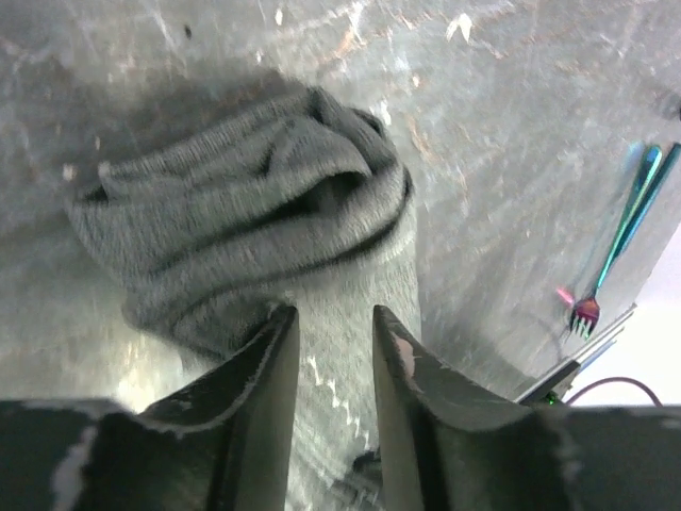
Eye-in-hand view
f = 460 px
Is the surface at 338,236 more distant from the camera than 220 millimetres?
=> Nope
From this vantage point, how far off is the surface at 360,283? Say it as you would aloud.
=> One hundred sixty millimetres
how far between the surface at 667,250 and the surface at 360,283
Say it as you would aloud.
=> Six hundred seventy-seven millimetres
